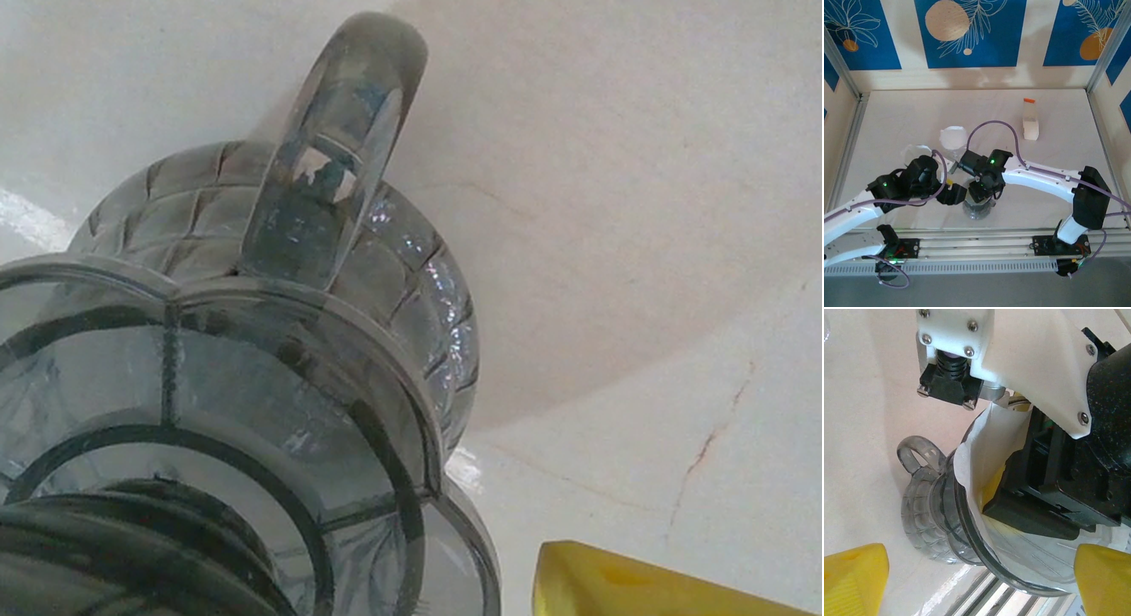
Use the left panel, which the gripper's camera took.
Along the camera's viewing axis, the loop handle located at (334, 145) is 9.6 centimetres out.
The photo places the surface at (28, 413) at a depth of 8.9 centimetres.
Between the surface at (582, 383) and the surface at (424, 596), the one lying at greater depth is the surface at (582, 383).
